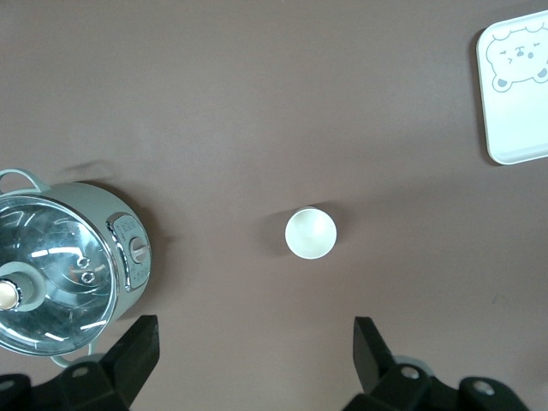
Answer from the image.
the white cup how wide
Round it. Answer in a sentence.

I'd say 3in.

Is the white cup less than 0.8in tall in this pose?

No

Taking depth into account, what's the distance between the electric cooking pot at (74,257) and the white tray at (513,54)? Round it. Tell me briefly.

About 30in apart.

